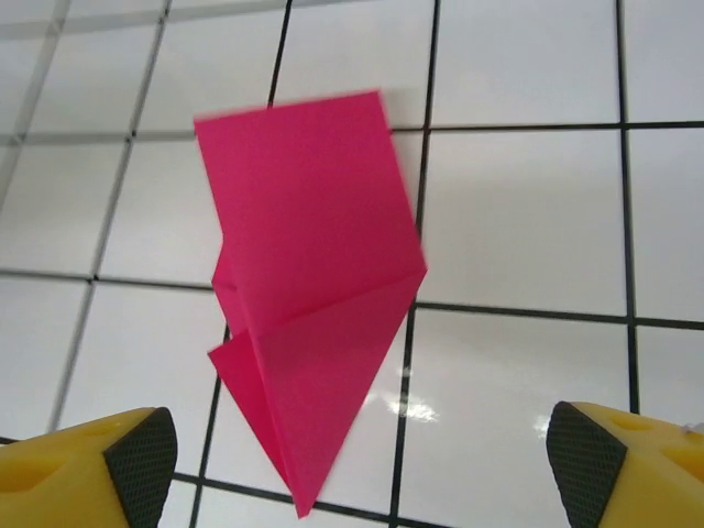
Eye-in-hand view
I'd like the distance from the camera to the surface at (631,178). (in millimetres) about 212 millimeters
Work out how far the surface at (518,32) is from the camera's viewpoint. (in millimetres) about 247 millimeters
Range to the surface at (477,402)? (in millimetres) about 202 millimeters
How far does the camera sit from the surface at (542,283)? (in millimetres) about 209 millimeters
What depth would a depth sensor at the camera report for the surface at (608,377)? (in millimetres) about 192 millimeters
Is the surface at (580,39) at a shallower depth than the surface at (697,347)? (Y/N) N
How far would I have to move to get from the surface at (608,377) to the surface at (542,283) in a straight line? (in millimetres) about 50 millimeters
